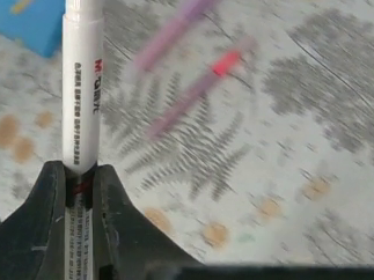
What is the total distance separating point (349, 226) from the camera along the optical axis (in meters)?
0.347

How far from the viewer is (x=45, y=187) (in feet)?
0.382

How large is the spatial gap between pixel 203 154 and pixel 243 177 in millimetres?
39

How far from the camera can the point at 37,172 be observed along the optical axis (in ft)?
1.568

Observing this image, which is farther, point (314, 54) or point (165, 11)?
point (165, 11)

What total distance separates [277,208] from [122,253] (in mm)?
297

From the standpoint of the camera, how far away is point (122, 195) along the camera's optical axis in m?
0.115

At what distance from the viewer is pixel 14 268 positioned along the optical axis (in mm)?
72

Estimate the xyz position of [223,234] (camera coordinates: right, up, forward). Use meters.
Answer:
(0.024, -0.068, 0.379)

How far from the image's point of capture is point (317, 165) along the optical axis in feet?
1.207

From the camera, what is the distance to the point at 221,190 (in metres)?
0.391

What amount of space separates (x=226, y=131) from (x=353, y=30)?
0.116 m

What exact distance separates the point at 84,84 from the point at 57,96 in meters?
0.398

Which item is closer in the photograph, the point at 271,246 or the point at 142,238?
the point at 142,238

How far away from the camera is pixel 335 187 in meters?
0.359

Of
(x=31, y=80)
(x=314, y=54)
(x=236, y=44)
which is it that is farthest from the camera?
(x=31, y=80)

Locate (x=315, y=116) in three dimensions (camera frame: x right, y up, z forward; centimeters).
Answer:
(8.8, 1.7, 38.0)
